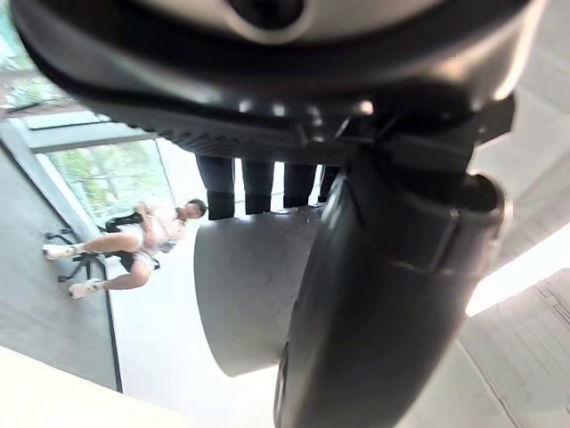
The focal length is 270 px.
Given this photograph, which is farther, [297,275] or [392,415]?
[297,275]

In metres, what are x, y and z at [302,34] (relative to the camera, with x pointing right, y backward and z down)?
(0.001, -0.042, -0.030)

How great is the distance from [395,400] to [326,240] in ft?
0.141

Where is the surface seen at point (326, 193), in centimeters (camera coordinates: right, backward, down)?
(1.4, -13.0, -1.5)

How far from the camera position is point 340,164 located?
71 millimetres

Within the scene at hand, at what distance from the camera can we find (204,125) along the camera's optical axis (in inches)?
2.40

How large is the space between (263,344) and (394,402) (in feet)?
0.179

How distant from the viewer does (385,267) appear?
0.168 feet

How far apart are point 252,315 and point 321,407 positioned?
0.043 m

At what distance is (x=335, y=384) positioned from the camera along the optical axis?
0.065 meters

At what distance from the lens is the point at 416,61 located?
1.77 inches

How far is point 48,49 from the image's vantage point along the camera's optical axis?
0.159 ft

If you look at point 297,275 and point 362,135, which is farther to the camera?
point 297,275

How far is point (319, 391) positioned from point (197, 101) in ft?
0.234

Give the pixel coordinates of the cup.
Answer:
(250, 295)

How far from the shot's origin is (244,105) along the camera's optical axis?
0.051 m

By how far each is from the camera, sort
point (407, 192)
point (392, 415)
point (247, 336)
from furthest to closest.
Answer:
point (247, 336) > point (392, 415) > point (407, 192)

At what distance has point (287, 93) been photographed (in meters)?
0.047
